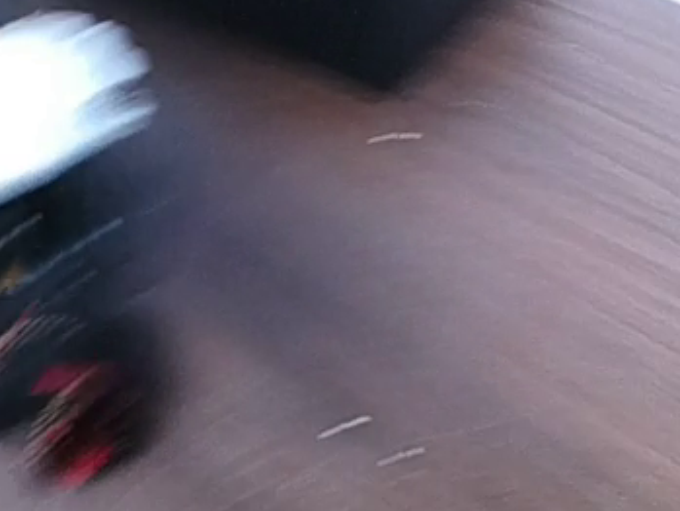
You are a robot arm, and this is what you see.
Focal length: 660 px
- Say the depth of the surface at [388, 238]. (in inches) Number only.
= 10.7
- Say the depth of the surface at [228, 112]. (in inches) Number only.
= 12.7
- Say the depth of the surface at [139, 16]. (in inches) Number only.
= 15.2
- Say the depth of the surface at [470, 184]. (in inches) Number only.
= 11.7
